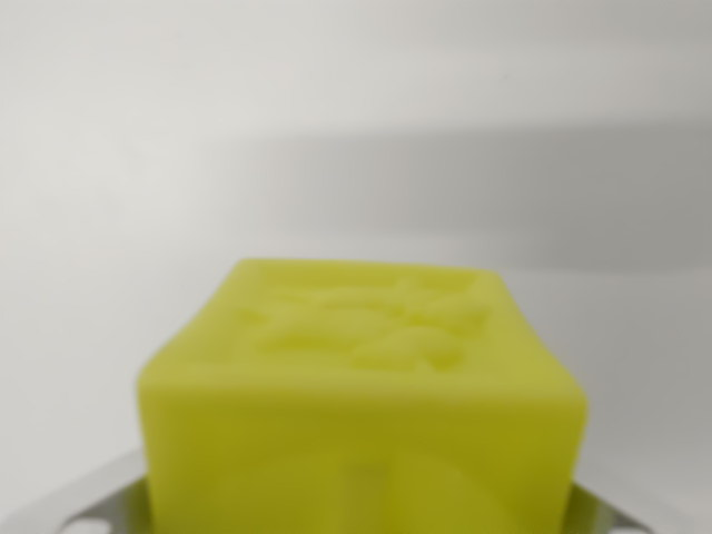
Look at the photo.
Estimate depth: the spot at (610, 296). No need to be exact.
Somewhere near 256 mm.
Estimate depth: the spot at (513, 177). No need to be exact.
Somewhere near 242 mm.
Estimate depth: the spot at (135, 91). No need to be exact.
Somewhere near 235 mm.
